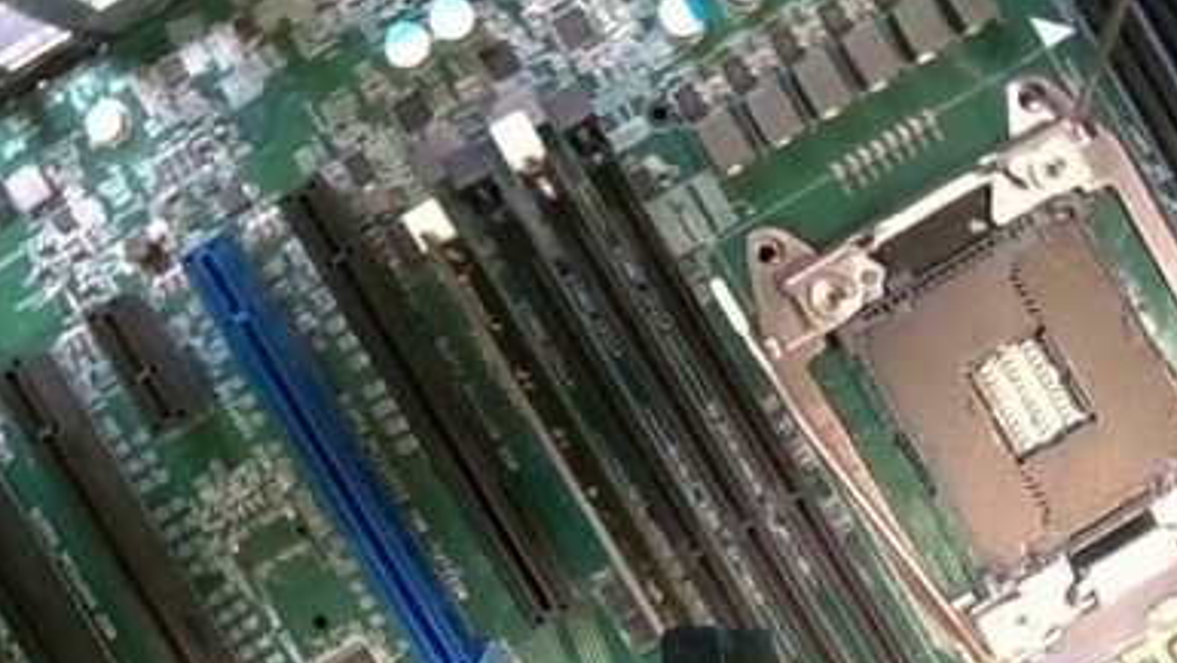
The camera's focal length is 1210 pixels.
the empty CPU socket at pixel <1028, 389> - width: 5 cm.
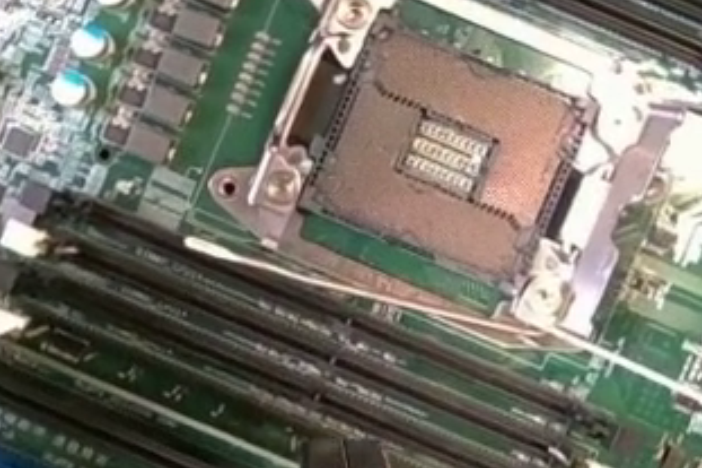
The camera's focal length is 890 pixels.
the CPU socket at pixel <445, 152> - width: 6 cm.
